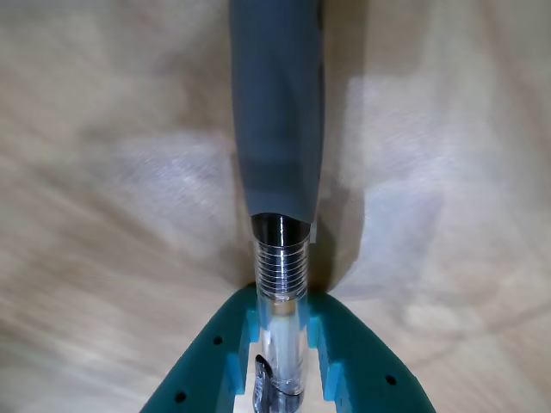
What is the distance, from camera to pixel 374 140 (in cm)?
9.7

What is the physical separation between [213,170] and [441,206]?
0.272 ft

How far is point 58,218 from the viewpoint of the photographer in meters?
0.115

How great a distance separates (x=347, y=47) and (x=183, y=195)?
0.225 ft

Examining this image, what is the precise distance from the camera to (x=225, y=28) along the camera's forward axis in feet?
0.267

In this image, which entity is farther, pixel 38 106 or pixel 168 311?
pixel 168 311

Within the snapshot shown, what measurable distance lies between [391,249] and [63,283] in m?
0.141

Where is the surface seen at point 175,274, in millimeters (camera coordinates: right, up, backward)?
(-33, -21, -128)

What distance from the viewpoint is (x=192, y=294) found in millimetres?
133

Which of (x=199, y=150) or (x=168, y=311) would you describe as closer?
(x=199, y=150)

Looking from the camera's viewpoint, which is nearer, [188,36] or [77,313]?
[188,36]

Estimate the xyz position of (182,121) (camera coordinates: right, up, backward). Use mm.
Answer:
(-22, 33, -95)

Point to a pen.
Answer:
[277,128]

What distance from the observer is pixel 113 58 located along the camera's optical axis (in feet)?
0.284

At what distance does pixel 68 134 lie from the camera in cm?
9.9

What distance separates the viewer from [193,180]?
10.5 centimetres

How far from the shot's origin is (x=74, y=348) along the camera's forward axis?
157 millimetres

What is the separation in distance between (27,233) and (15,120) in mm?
45
